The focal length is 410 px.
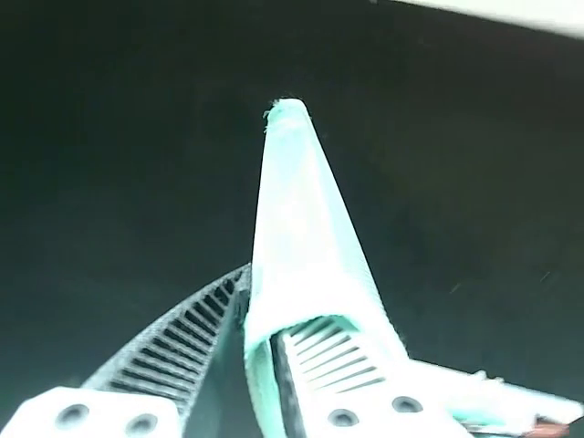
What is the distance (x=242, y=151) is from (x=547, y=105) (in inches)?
10.22

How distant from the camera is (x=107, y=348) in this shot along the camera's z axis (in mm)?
287

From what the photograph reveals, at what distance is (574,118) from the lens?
13.86 inches

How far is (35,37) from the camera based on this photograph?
320mm

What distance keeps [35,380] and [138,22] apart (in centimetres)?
27.5

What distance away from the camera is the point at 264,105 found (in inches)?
12.90

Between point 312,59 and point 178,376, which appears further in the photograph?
point 312,59

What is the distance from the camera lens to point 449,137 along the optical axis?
0.337 m

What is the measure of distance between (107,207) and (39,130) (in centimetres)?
7.8

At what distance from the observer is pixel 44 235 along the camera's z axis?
0.976 feet

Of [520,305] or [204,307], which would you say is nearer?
[204,307]

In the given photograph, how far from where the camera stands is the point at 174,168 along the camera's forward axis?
1.026ft

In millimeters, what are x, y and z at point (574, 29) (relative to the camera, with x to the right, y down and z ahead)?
(257, -162, 362)

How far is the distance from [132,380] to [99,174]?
25.3cm

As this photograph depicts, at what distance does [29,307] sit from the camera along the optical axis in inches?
11.40

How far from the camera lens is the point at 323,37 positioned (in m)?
0.340

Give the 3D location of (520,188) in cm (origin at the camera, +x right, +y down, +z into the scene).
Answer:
(19.3, -2.0, 33.7)

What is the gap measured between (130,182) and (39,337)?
123mm

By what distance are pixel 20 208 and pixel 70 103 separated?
3.38 inches

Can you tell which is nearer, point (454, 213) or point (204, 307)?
point (204, 307)

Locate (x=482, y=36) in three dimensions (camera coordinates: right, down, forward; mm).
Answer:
(169, -150, 353)
